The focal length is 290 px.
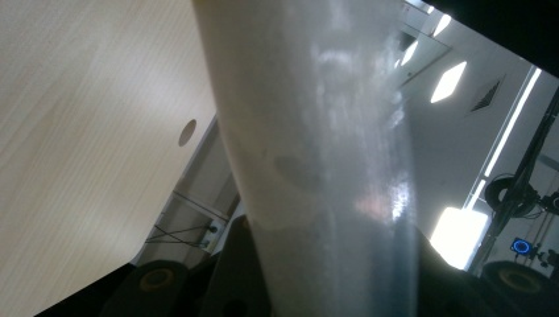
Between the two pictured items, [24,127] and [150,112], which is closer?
[24,127]

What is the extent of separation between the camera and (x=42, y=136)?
0.20 m

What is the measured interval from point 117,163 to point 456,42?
13.475ft

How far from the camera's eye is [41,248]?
0.27 meters

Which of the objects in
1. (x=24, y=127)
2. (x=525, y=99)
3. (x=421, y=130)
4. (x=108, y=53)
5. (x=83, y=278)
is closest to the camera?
(x=24, y=127)

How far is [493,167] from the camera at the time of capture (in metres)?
2.56

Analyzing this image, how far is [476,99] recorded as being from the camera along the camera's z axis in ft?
9.63

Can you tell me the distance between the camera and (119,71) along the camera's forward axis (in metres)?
0.24

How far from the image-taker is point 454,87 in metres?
3.22

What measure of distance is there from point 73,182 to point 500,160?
311.1 cm

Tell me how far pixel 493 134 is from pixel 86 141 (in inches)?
128.29

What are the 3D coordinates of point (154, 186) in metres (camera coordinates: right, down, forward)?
(-0.201, 0.046, 0.463)

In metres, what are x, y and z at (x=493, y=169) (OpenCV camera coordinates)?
(1.939, 0.103, 2.568)

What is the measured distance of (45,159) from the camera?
21.8 cm

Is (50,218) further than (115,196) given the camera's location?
No

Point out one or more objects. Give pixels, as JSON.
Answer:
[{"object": "translucent bag", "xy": [317, 132]}]

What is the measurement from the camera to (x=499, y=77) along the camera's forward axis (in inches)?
110.23

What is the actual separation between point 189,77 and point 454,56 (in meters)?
3.92
